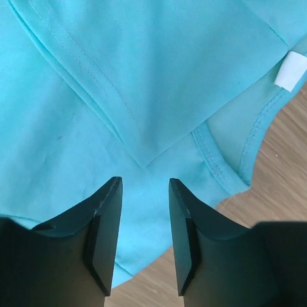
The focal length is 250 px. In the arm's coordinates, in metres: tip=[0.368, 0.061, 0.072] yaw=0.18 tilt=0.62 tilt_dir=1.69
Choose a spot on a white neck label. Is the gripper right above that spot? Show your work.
White neck label: at (291, 71)
Where the gripper would land: (142, 157)
Offset right in the image ~ 0.109 m
Offset up in the image ~ 0.068 m
Image right, in the arm's axes = (cos(yaw), sin(yaw)) = (cos(0.18), sin(0.18)) = (0.984, 0.179)
Image up, in the arm's axes = (-sin(yaw), cos(yaw)) = (-0.179, 0.984)
Move = offset right * image right + offset up * image up = 0.109 * (0.984, 0.179) + 0.068 * (-0.179, 0.984) = (0.095, 0.086) m
Goal = tip + move = (0.368, 0.061) + (0.095, 0.086) = (0.463, 0.147) m
Length of the move = sqrt(0.095**2 + 0.086**2) = 0.128 m
Lined up (within 0.02 m)? 0.128 >= 0.02, so no
